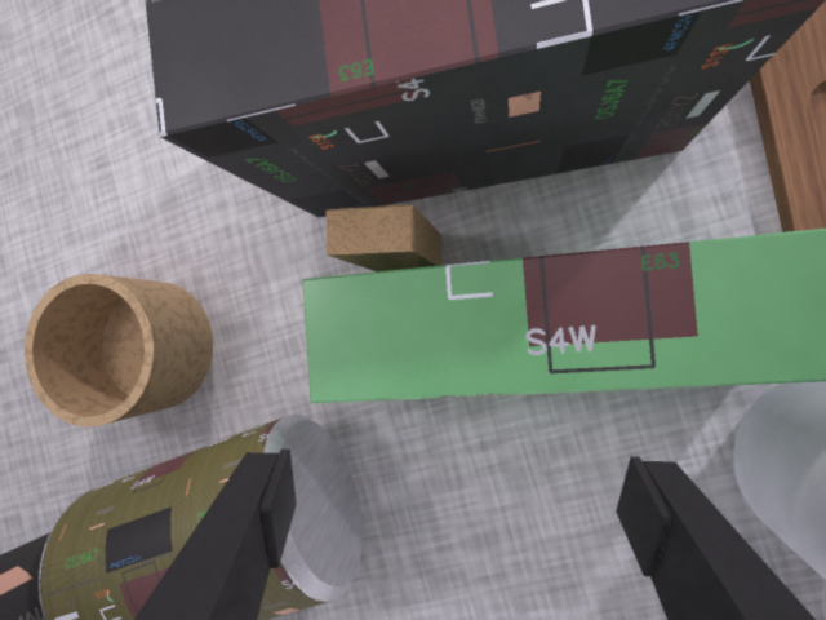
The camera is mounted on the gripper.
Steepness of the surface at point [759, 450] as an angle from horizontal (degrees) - 88 deg
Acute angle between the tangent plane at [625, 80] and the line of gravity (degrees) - 0 deg
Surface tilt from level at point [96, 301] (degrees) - 90 deg
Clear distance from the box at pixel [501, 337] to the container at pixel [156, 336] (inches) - 3.1 in
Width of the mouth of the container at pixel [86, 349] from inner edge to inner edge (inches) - 2.3 in
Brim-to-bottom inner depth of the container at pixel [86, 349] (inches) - 1.5 in
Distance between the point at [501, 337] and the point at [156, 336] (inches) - 5.9 in
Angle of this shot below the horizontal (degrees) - 78 deg
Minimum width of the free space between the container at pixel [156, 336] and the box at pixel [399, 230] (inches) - 3.7 in
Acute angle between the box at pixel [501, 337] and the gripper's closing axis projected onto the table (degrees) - 5 deg
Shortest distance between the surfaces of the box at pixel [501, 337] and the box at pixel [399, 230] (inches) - 0.2 in
